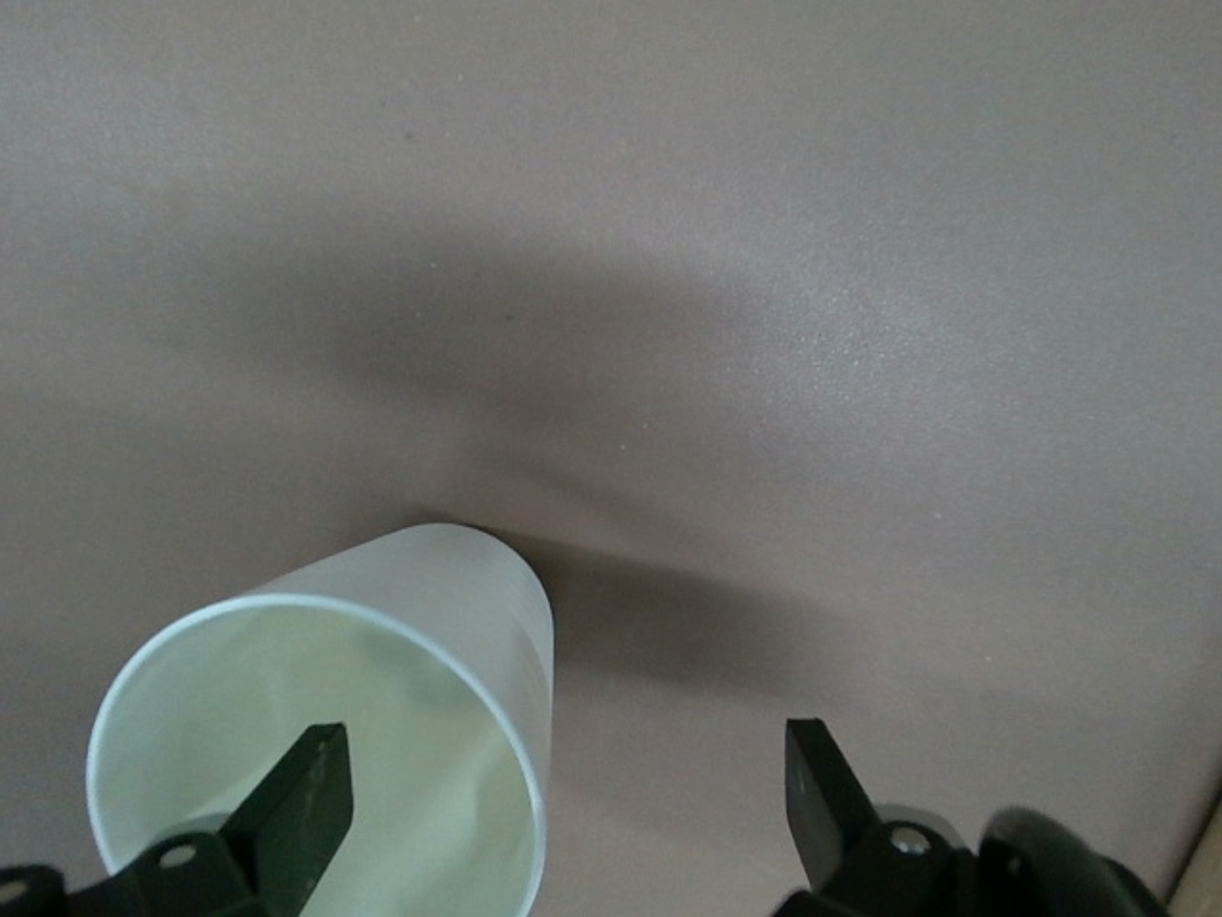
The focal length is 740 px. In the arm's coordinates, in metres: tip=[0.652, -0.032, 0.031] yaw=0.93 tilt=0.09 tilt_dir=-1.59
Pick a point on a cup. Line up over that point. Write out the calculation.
Cup: at (443, 726)
Spot straight below the gripper: (567, 730)
Gap right in the image ≈ -0.036 m
Gap up in the image ≈ -0.013 m
Image right, in the arm's axes = (cos(yaw), sin(yaw)) = (cos(0.93), sin(0.93)) = (0.598, 0.802)
Image up, in the arm's axes = (-sin(yaw), cos(yaw)) = (-0.802, 0.598)
Move = gap right × image right + gap up × image up = -0.036 × (0.598, 0.802) + (-0.013) × (-0.802, 0.598) = (-0.011, -0.037) m
Goal = tip + move = (0.652, -0.032) + (-0.011, -0.037) = (0.641, -0.069) m
Length of the move = √((-0.011)² + (-0.037)²) = 0.039 m
Lined up already (within 0.02 m)? 0.039 ≥ 0.02, so no
